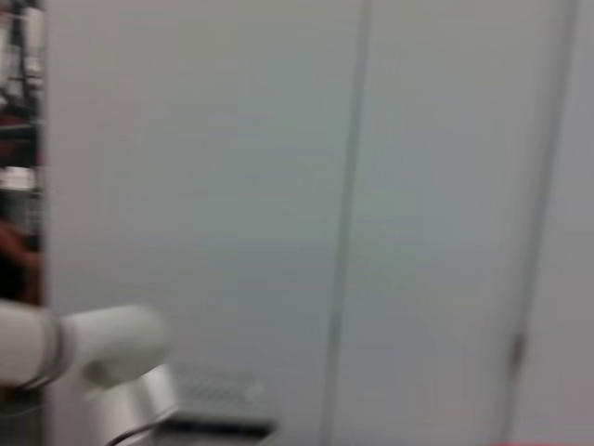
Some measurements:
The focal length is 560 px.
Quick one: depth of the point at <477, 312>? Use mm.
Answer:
It's 799mm away.
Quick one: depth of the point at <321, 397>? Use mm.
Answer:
It's 834mm away.
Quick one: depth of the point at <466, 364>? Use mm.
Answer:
It's 812mm away.
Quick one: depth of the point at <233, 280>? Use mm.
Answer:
It's 807mm away.
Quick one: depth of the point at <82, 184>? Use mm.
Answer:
It's 790mm away.
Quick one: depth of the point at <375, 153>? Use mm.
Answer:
It's 769mm away.
